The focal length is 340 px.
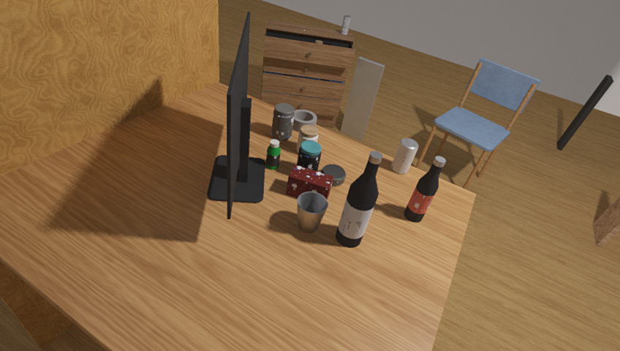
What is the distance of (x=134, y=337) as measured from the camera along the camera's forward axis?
0.706 metres

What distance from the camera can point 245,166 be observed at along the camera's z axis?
1058mm

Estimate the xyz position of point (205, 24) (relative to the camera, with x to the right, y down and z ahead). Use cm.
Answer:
(-42.6, -61.7, 140.7)

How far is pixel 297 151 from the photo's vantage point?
1.277 metres

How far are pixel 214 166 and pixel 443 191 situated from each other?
805mm

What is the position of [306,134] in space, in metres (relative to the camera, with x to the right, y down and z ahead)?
(-0.012, -0.143, 1.212)

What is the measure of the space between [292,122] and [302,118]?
0.172m

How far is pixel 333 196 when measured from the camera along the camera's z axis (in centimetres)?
112.8

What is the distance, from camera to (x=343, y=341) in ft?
2.507

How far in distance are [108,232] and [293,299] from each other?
509mm

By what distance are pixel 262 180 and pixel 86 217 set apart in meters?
0.496

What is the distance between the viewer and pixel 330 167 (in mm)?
1188

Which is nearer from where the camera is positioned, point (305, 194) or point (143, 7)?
point (305, 194)

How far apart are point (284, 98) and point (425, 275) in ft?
6.930

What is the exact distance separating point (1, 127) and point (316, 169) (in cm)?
88.9

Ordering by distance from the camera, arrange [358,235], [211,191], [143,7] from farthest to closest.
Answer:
[143,7] > [211,191] > [358,235]

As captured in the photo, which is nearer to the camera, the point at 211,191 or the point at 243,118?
the point at 243,118

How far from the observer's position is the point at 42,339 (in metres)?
1.367

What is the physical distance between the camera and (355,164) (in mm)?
1284

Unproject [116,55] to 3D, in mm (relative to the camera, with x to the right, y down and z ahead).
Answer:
(-634, -394, 1128)

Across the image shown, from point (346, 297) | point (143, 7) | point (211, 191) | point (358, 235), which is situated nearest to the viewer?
point (346, 297)

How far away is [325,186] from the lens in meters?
1.042
